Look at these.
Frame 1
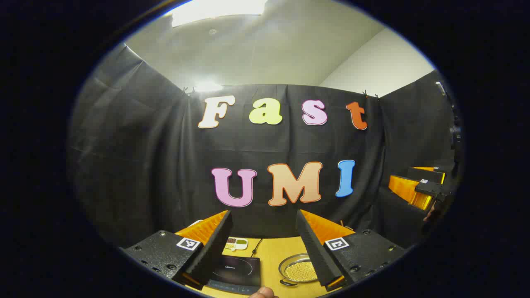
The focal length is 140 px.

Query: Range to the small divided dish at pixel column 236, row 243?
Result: 0.648 m
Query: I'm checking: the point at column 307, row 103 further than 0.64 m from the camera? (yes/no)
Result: yes
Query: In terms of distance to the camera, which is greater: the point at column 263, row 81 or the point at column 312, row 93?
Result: the point at column 263, row 81
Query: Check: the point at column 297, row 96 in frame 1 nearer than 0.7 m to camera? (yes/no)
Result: no
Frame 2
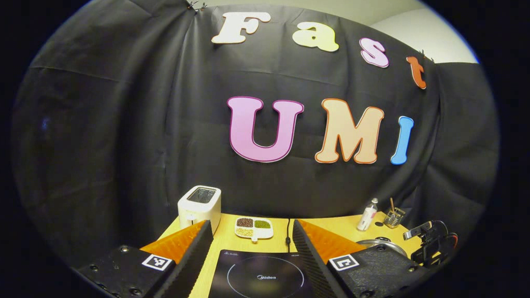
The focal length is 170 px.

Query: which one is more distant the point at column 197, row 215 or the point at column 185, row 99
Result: the point at column 185, row 99
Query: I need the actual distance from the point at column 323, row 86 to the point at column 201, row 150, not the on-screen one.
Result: 0.630 m
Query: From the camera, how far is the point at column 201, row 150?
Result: 0.697 m
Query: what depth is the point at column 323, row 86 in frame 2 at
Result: 0.644 m
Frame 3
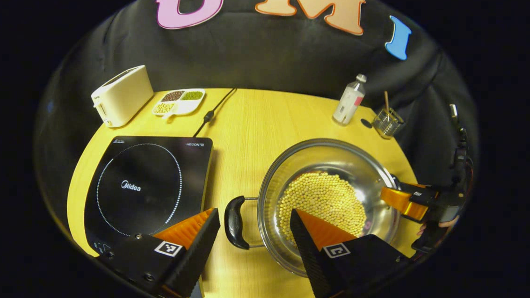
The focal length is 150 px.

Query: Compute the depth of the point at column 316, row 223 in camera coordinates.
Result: 0.113 m
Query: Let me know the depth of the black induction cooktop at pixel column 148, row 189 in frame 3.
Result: 0.177 m
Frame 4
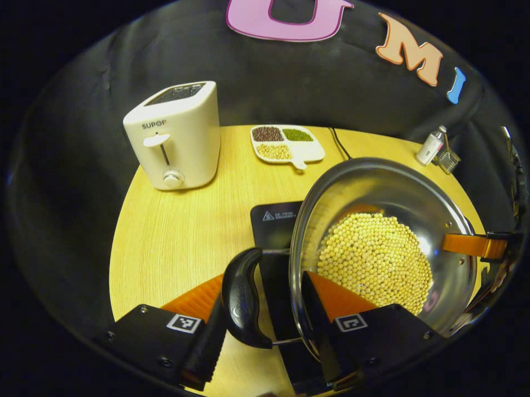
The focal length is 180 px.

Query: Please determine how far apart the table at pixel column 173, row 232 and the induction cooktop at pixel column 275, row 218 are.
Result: 0.147 m
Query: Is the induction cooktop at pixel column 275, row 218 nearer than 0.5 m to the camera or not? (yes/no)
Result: yes
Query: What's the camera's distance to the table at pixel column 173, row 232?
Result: 0.224 m
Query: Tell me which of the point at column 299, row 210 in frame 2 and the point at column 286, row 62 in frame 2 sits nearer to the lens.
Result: the point at column 286, row 62 in frame 2
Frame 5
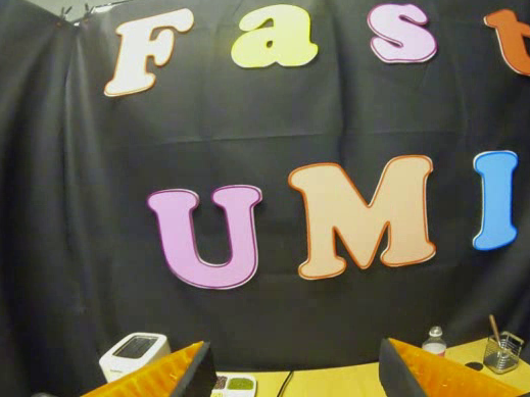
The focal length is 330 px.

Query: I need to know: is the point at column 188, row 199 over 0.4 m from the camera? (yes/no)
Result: yes
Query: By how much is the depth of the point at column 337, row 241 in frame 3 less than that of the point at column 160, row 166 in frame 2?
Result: 0.570 m
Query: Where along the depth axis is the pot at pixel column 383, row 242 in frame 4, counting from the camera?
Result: 0.183 m
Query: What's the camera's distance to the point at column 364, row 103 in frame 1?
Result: 0.827 m
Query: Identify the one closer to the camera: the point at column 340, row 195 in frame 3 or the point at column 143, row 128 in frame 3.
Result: the point at column 340, row 195 in frame 3
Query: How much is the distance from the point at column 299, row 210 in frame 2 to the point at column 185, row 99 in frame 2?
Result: 0.817 m
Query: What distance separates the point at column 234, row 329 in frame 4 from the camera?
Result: 0.075 m
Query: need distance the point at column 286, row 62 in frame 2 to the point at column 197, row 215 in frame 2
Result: 0.762 m
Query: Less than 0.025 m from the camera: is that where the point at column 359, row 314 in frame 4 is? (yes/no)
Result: no
